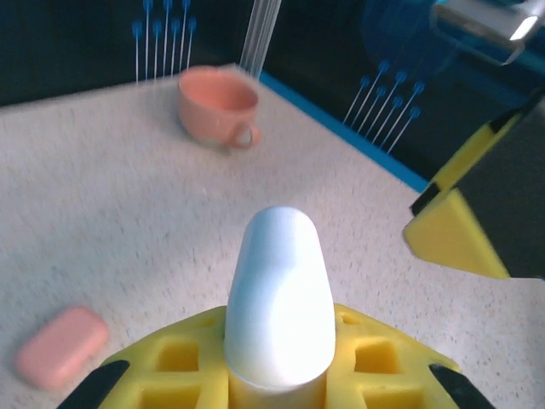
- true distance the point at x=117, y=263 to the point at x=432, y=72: 55.1 cm
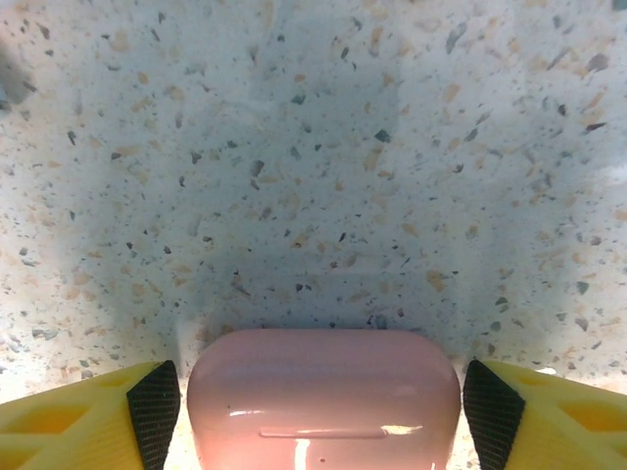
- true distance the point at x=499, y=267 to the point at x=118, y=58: 8.9 cm
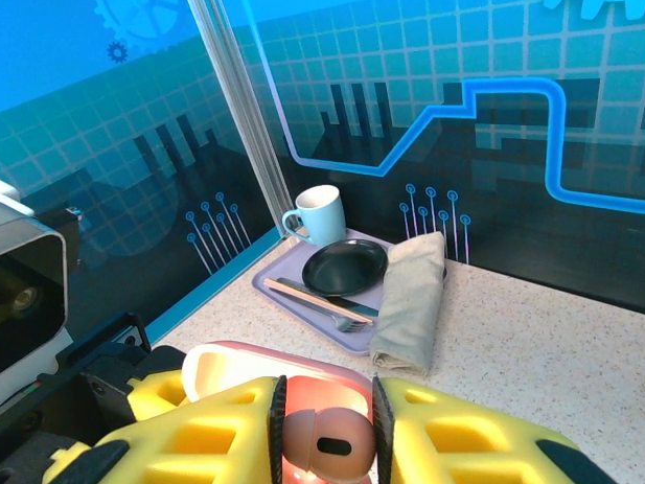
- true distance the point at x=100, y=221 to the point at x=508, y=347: 64.8 cm
